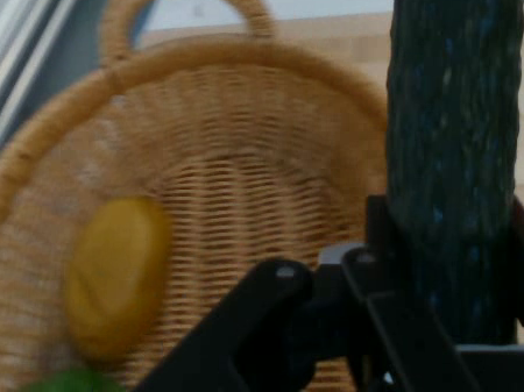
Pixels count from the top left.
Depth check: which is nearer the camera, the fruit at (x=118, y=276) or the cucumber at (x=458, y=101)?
The cucumber.
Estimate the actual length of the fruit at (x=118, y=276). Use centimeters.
~8.8 centimeters.
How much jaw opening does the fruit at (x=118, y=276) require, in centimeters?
~5.4 centimeters.
